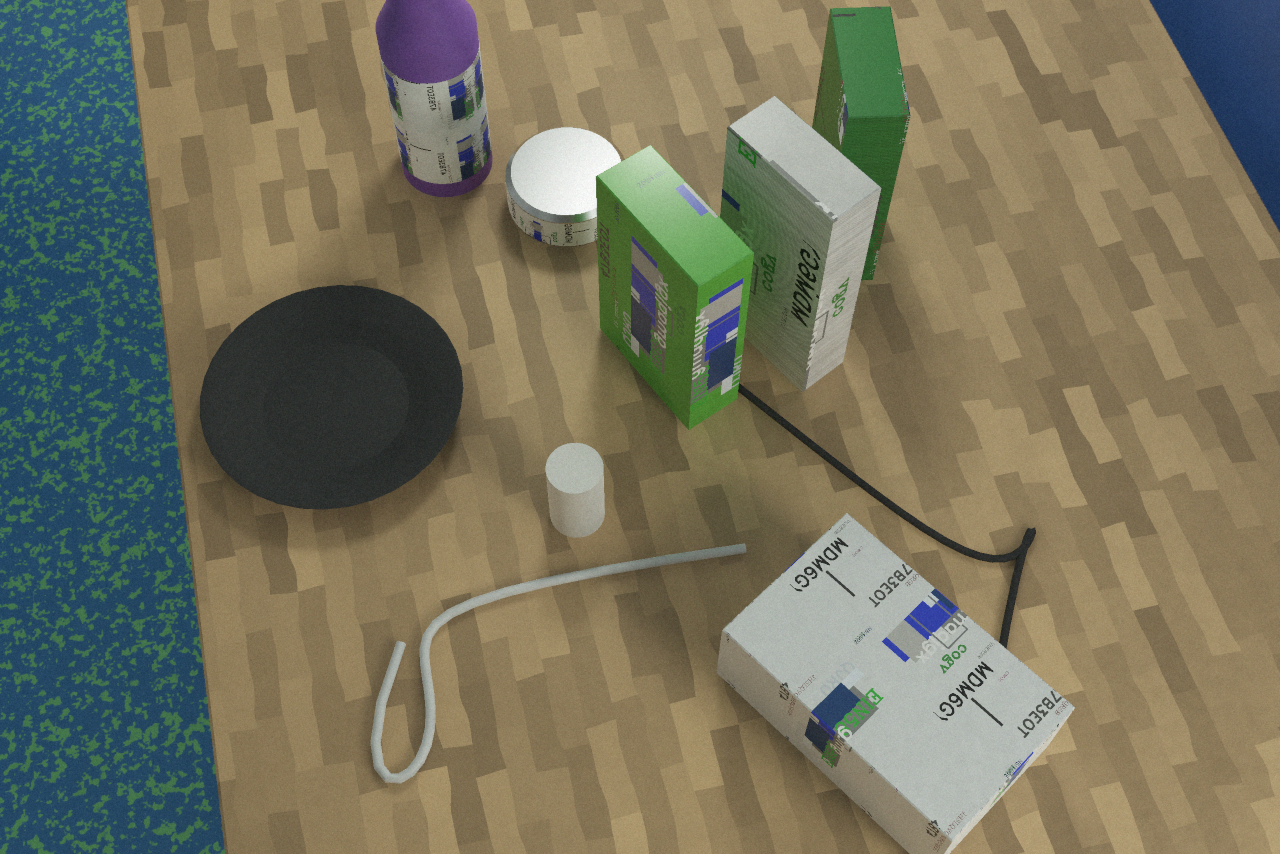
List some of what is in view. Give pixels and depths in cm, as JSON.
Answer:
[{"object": "plate", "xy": [331, 397], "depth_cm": 102.6}]

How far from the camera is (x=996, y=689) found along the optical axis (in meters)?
0.861

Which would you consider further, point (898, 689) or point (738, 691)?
point (738, 691)

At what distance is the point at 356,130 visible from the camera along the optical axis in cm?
114.4

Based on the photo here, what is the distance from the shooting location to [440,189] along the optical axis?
1.106 meters

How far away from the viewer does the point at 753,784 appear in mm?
903

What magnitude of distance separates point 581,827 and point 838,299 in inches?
13.78

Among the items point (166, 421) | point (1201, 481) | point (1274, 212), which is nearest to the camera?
point (1201, 481)

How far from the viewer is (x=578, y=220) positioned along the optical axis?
41.91 inches

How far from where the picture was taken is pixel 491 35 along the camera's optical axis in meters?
1.191

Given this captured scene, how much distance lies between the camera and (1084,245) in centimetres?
109.6

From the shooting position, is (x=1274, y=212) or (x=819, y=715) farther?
(x=1274, y=212)

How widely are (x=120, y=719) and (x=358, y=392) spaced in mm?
731

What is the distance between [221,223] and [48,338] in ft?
2.684

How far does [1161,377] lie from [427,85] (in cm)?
52.0

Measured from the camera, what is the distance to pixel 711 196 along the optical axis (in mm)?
1115

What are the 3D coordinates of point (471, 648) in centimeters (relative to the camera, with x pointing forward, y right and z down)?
(94.3, -10.1, 13.3)

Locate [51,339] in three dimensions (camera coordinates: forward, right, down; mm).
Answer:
(1817, -682, -101)
